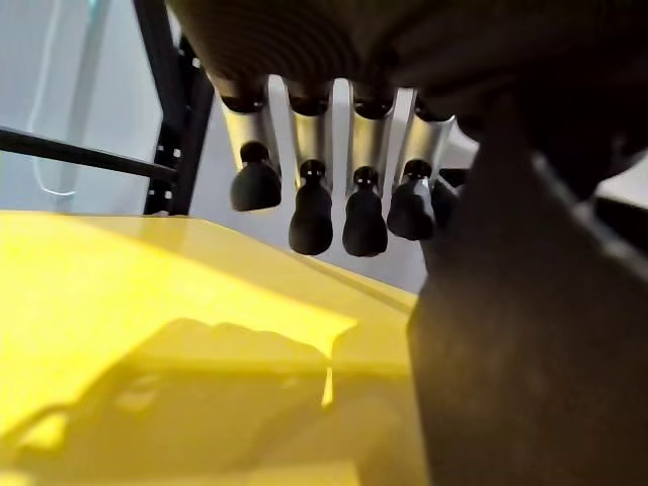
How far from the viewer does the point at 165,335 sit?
0.080 m

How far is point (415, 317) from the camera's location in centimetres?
10.8

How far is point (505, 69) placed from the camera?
0.083 m

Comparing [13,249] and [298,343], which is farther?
[298,343]

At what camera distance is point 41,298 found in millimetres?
89

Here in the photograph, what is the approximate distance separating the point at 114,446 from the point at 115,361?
0.072 ft

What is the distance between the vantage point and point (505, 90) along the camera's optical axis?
0.087m

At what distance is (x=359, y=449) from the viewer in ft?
0.197

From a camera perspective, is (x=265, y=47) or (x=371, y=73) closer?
(x=265, y=47)

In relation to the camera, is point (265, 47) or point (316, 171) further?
point (316, 171)

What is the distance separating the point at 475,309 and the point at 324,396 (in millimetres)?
38

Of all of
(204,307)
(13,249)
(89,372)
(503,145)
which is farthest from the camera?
(204,307)

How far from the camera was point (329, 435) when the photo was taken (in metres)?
0.063

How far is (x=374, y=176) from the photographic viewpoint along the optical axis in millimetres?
155

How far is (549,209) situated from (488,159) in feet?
0.045

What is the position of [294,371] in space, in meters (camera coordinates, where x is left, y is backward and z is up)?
(0.009, -0.077, -0.027)

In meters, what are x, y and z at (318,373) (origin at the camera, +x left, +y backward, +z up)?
(0.003, -0.078, -0.028)

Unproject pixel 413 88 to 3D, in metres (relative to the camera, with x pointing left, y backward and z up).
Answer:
(-0.025, -0.098, 0.053)

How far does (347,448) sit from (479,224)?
4.8 cm

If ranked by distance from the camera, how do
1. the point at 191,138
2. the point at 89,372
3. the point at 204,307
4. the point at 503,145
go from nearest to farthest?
the point at 503,145, the point at 89,372, the point at 204,307, the point at 191,138

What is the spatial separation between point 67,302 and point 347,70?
0.097 metres

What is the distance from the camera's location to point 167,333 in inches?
3.23

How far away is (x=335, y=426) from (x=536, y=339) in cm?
4.1
